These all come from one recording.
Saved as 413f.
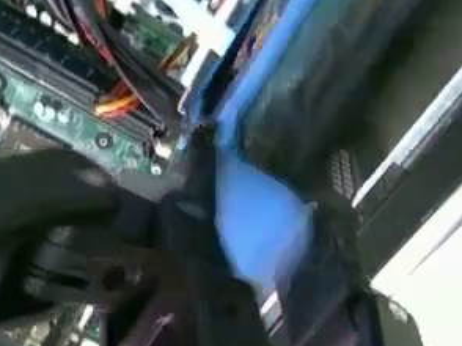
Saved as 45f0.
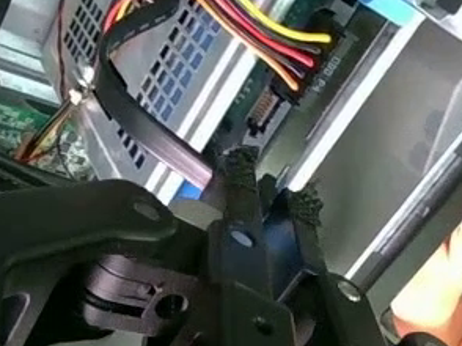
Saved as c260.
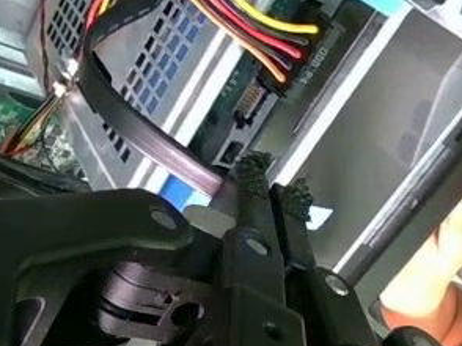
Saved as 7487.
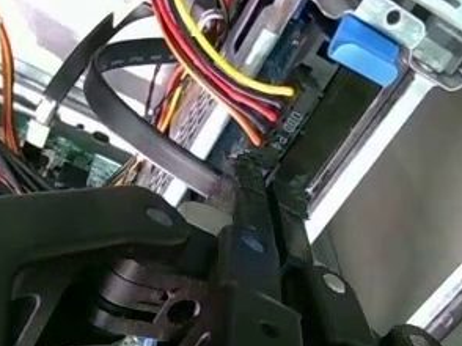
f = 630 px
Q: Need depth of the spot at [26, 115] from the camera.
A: 31.8 cm
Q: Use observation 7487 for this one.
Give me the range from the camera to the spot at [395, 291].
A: 23.4 cm
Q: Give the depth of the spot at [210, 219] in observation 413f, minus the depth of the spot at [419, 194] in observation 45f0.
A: -10.5 cm
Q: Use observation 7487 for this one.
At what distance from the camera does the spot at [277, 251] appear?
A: 13.1 cm
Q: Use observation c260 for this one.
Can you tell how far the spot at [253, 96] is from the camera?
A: 18.5 cm
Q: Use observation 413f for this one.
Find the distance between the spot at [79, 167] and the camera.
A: 10.8 cm
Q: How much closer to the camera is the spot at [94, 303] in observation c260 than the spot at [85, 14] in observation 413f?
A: 20.9 cm
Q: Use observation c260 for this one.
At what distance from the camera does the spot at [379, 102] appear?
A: 25.7 cm
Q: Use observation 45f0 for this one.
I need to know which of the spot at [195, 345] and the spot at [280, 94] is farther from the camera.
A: the spot at [280, 94]
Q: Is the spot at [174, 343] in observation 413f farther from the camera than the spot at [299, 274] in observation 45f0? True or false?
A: false
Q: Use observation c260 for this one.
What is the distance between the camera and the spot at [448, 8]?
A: 19.0 cm
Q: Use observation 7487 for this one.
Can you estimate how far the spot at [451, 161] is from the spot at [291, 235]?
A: 12.5 cm
